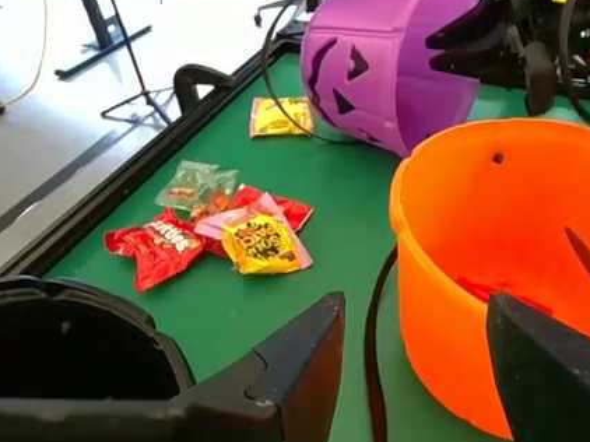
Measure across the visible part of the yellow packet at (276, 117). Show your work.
Real size ≈ 6.9 cm
Endpoints: (252, 117), (311, 117)
Apparent size = 311 − 252 = 59 px
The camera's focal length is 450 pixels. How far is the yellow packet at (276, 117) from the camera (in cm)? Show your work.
Depth = focal length × real size / apparent size = 450 × 6.9 / 59 = 52.6 cm
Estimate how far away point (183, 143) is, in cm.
50.0
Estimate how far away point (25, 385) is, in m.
0.21
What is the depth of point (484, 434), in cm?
28.2
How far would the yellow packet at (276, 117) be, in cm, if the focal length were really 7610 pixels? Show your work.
Depth = focal length × real size / apparent size = 7610 × 6.9 / 59 = 890.0 cm
